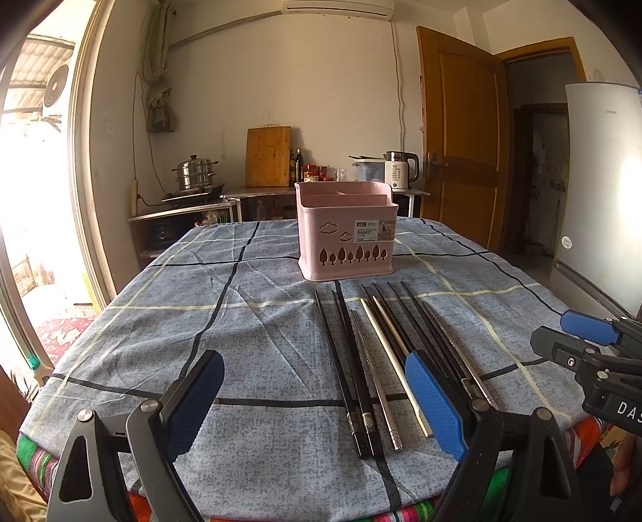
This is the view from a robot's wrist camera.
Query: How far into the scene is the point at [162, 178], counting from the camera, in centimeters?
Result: ~157.5 cm
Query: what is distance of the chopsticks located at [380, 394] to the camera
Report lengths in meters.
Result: ~0.181 m
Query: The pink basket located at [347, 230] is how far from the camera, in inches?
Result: ~14.4 in
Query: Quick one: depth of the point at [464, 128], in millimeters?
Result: ~1341 mm
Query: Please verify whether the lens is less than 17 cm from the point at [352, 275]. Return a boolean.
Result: False
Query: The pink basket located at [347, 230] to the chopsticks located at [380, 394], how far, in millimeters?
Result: ~238 mm
